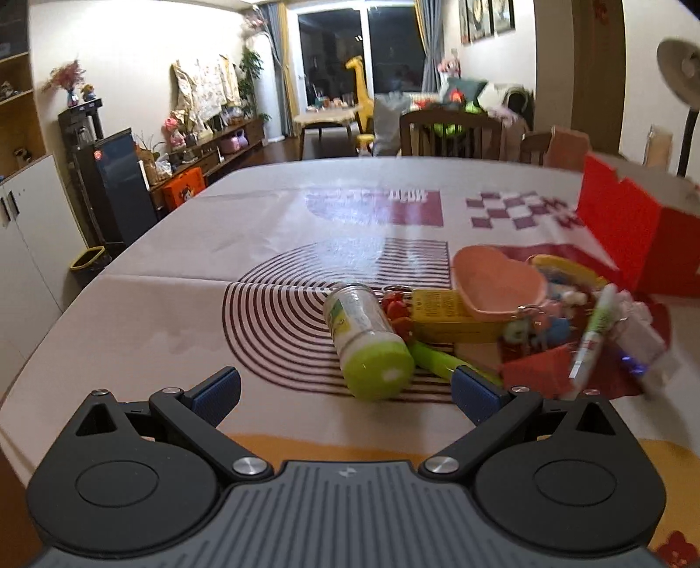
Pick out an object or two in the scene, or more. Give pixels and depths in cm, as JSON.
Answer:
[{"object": "white-green tube", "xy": [596, 334], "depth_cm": 20.2}, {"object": "green lid", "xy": [369, 343], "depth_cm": 19.7}, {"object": "yellow box", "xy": [450, 317], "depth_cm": 22.9}, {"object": "pink heart-shaped dish", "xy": [498, 284], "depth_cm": 21.5}]

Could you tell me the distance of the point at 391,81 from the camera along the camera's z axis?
4003 mm

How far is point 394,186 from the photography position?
0.523m

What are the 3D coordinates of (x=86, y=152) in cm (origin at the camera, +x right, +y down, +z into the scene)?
(-170.5, -90.5, 149.6)

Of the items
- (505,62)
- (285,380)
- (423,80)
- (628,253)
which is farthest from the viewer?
(423,80)

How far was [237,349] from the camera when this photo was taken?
0.850 feet

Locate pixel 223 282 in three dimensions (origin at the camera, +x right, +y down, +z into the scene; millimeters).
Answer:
(-130, -9, 331)

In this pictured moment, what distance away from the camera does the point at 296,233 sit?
414 millimetres

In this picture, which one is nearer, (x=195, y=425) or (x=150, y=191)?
(x=195, y=425)

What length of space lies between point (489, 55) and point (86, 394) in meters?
3.495

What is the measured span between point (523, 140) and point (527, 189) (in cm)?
53.9

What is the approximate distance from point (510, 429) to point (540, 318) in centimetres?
18.6

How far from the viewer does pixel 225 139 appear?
10.899ft

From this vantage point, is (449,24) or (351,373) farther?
(449,24)

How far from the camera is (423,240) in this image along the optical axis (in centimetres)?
37.7

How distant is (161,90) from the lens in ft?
7.738

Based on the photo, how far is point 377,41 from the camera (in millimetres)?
3633

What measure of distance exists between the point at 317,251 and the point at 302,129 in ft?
10.579
